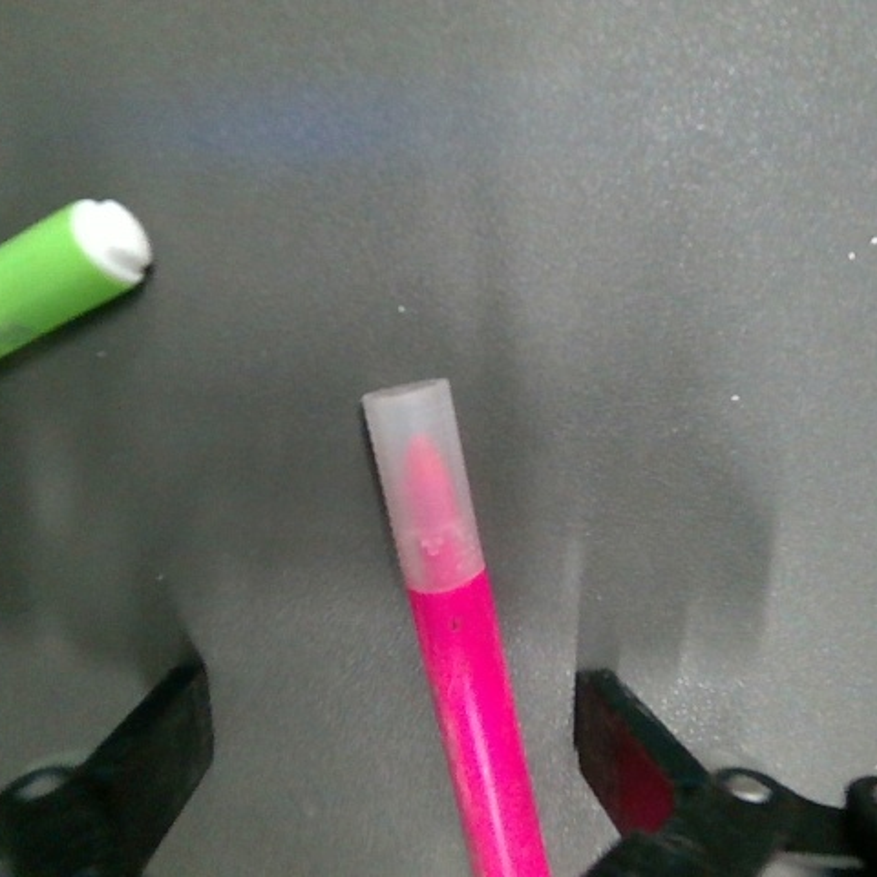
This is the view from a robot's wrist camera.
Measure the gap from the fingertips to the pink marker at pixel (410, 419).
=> around 7.8 centimeters
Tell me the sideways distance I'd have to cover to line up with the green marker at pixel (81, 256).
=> 4.9 centimeters to the left
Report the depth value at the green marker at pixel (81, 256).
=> around 11.4 centimeters
